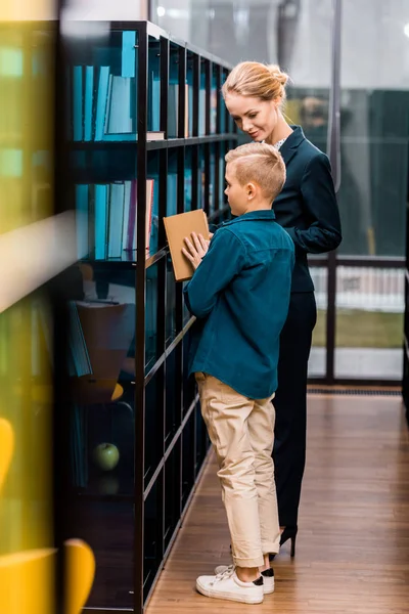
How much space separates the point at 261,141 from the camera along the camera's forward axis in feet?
15.7

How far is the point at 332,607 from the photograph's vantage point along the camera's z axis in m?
4.69

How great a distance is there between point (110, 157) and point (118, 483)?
2.98ft

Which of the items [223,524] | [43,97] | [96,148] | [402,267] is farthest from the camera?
[402,267]

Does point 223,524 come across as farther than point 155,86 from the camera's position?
Yes

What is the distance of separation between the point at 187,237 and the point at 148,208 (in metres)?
0.22

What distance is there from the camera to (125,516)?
14.4 feet

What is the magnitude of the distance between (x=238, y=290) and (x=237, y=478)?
58cm

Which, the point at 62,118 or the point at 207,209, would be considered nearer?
the point at 62,118

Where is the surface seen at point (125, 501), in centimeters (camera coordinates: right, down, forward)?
(-22, 53, 440)

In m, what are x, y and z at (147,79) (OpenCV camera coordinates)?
(-0.15, -0.58, 4.14)

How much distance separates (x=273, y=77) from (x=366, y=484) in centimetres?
252

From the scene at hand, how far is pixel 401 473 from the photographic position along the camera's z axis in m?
6.98

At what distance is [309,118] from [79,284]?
25.4ft

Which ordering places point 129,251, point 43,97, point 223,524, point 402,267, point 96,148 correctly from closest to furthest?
point 43,97
point 96,148
point 129,251
point 223,524
point 402,267

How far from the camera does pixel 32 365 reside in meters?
1.43

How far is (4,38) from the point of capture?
1.31 m

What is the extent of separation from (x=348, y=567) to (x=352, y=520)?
782 millimetres

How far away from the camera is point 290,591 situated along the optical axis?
16.0 feet

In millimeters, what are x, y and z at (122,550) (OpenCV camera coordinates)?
(-224, 661, 4399)

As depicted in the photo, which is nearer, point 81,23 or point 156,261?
point 81,23

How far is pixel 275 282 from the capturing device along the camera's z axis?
4.38 m

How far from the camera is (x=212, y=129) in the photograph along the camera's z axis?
23.0 ft
